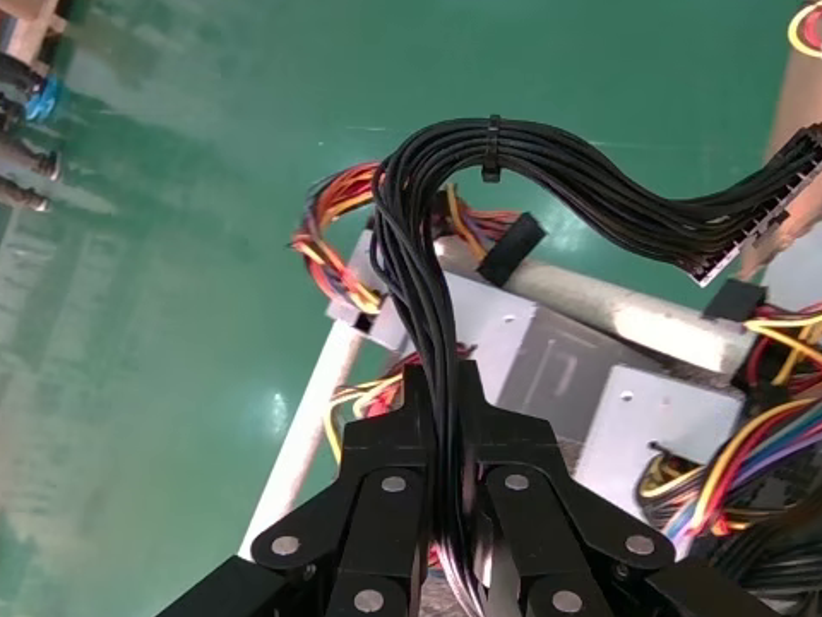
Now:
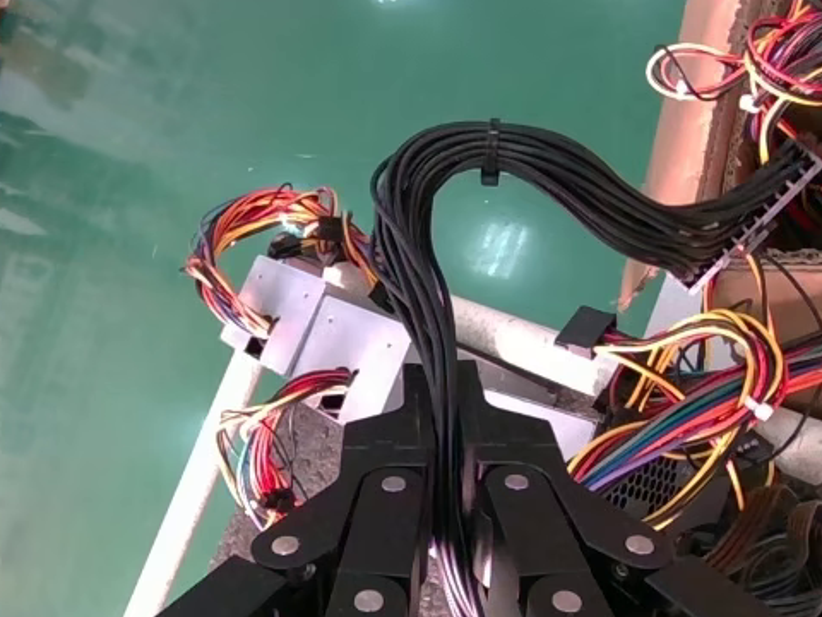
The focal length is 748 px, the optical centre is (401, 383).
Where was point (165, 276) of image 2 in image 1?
[238, 253]
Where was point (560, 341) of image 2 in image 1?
[708, 315]
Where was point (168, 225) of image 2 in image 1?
[239, 202]
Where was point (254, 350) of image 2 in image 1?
[363, 326]
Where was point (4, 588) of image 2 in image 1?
[86, 554]
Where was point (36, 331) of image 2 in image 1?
[113, 307]
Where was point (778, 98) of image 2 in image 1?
out of view
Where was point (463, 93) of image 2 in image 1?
[537, 60]
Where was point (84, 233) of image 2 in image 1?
[157, 211]
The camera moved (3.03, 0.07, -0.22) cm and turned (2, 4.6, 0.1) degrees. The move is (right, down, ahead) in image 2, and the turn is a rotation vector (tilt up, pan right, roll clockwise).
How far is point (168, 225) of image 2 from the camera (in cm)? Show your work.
In image 1: (239, 202)
Lens distortion: small
Without the rotation = (239, 202) rotated by (-2, -4.6, -0.1) degrees = (176, 226)
Parallax in x = 176 - 168 = 8 px, too small to triangulate
Depth by eye: about 262.8 cm
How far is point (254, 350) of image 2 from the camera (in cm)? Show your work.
In image 1: (363, 326)
Lens distortion: small
Without the rotation = (363, 326) rotated by (-2, -4.6, -0.1) degrees = (302, 352)
Parallax in x = 302 - 254 = 48 px
Pixels from centre = 302 - 401 = -99 px
Depth = (focal length * move right - pixels from centre * move ahead) / parallax = (748 * 3.03 - (-99) * (-0.22)) / 48 = (2266.44 - 21.78) / 48 = 2244.66 / 48 = 46.8 cm
